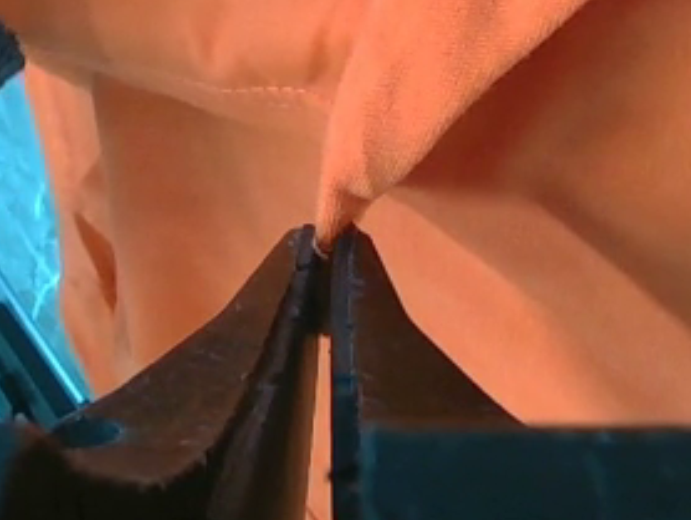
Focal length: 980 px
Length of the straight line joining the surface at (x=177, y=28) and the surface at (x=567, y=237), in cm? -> 7.8 centimeters
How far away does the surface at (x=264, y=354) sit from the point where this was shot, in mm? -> 96 millimeters
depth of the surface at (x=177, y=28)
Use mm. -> 173 millimeters
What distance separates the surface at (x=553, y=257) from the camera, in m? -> 0.156 meters
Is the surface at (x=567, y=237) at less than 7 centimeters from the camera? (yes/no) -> no
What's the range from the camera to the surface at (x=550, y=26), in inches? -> 4.5 inches
